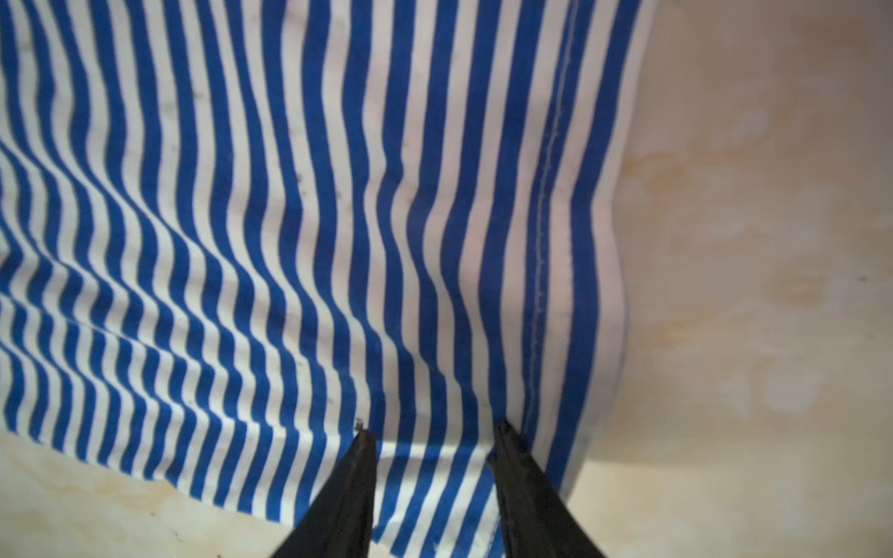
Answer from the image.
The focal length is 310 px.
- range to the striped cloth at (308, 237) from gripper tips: 0.07 m
